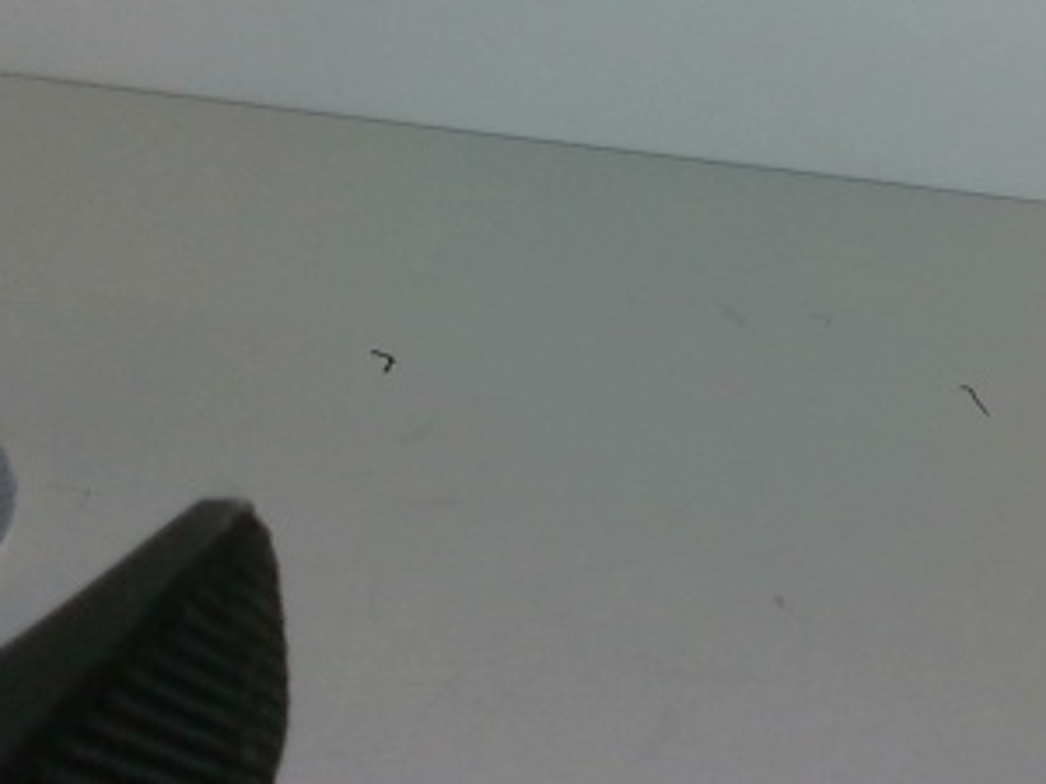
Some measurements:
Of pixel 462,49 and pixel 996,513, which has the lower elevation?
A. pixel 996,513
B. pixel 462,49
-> A
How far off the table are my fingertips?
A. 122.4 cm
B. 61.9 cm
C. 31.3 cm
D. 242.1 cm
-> C
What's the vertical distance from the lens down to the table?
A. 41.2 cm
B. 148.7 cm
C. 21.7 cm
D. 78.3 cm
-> A
